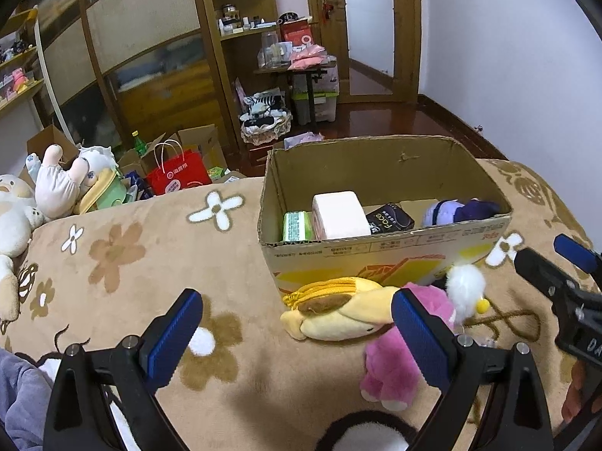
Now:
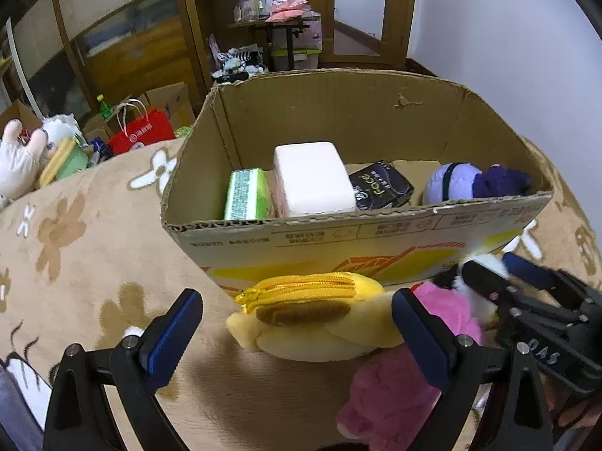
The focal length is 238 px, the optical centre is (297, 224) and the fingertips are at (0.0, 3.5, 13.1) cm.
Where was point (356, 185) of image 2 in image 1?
[371, 222]
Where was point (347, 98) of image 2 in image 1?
[363, 159]
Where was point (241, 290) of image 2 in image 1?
[290, 292]
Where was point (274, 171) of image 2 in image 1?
[313, 212]
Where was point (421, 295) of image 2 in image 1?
[418, 295]
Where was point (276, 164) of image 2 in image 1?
[316, 208]
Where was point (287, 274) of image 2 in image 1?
[318, 280]
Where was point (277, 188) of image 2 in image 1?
[316, 224]
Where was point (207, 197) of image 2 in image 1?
[271, 231]
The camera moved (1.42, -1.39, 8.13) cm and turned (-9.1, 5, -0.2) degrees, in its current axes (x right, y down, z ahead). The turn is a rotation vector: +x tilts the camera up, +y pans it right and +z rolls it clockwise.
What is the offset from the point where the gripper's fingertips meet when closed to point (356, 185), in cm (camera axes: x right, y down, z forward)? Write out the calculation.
In image 1: (371, 222)
Lens distortion: small
Without the rotation = (371, 222) rotated by (9.1, -5, 0.2) degrees = (350, 185)
Parallax in x = 350 - 356 = -6 px, too small to triangulate
Depth by eye ≈ 20.4 cm
Right of the camera ≈ 5.3 cm
Down from the camera ≈ -3.5 cm
From the fingertips = (right, down, depth) - fingertips = (5.3, -3.5, 20.4) - (0.0, 3.5, 13.1) = (5.3, -7.0, 7.3) cm
Would closing now pinch that exact spot? no
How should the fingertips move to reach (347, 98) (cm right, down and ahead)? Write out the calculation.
In image 1: (363, 159)
Lens distortion: too large to triangulate
Depth by eye ≈ 18.3 cm
Right of the camera ≈ 4.4 cm
Down from the camera ≈ -11.0 cm
From the fingertips = (right, down, depth) - fingertips = (4.4, -11.0, 18.3) - (0.0, 3.5, 13.1) = (4.4, -14.5, 5.2) cm
Would closing now pinch that exact spot? no
